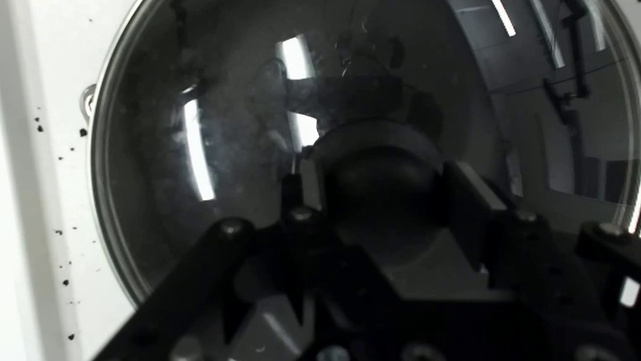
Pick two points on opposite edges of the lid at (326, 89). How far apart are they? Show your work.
Real size ≈ 23.9 cm
Endpoints: (92, 122), (637, 46)
Size in pixels = √((637 - 92)² + (122 - 46)²) = 550 px
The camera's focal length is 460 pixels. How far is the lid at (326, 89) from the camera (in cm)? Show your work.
Distance from the camera = focal length · real size / size in pixels = 460 · 23.9 / 550 = 20.0 cm
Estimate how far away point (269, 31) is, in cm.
20.0
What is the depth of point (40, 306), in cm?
35.1
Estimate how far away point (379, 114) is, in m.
0.196
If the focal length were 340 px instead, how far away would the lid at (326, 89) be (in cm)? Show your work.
Distance from the camera = focal length · real size / size in pixels = 340 · 23.9 / 550 = 14.8 cm
